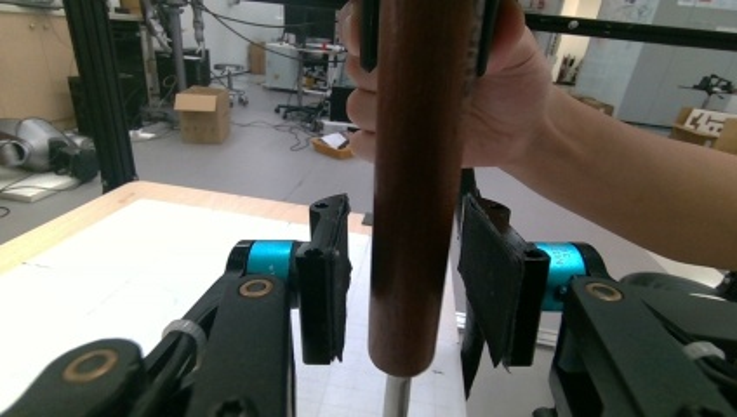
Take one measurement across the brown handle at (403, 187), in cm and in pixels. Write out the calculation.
Actual span ≈ 1.8 cm
Opposite edges: (375, 186), (457, 189)
Apparent span = √((457 − 375)² + (189 − 186)²) = 82 px
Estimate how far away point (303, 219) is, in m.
0.618
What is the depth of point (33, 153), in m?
1.972
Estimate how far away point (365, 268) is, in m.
0.500
